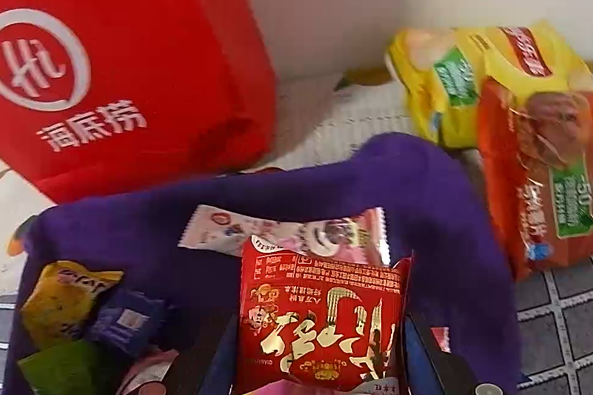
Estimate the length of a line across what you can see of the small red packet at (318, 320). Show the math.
Physical size: about 4.9 cm
Endpoints: (240, 315), (399, 326)
Apparent size = sqrt((399 - 240)^2 + (326 - 315)^2) = 159 px
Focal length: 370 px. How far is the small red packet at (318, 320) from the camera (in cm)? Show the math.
Distance from the camera = focal length * physical size / apparent size = 370 * 4.9 / 159 = 11.4 cm
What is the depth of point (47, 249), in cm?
24.8
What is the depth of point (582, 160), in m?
0.175
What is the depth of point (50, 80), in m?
0.168
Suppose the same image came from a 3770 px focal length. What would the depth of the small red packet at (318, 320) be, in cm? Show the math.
Distance from the camera = focal length * physical size / apparent size = 3770 * 4.9 / 159 = 116.2 cm
